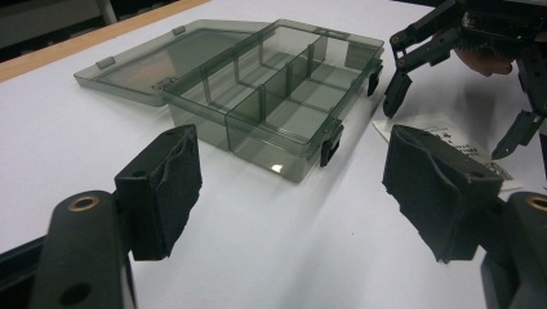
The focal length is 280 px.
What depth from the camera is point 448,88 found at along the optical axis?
1.035ft

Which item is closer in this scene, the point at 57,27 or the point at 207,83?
the point at 207,83

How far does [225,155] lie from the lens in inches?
9.05

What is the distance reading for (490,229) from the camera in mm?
68

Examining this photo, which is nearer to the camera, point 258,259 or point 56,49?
point 258,259

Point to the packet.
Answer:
(475, 152)

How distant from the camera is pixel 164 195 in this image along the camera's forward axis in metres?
0.078

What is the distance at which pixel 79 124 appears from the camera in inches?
9.98

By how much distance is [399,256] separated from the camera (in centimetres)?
17.0

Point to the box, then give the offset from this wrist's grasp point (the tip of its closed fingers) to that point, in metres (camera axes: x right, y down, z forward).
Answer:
(270, 97), offset (-0.013, -0.055, 0.146)

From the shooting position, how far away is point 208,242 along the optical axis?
175mm

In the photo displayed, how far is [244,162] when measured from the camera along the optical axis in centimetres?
22.4

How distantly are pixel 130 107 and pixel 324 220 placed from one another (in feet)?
0.704

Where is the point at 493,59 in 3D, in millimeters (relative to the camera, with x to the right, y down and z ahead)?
(198, -86, 250)

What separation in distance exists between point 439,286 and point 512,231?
121mm

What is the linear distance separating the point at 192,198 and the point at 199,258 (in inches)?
3.26

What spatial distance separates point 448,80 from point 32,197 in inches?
16.35

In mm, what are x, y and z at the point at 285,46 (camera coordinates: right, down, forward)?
(16, -138, 358)

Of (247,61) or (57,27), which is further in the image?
(57,27)
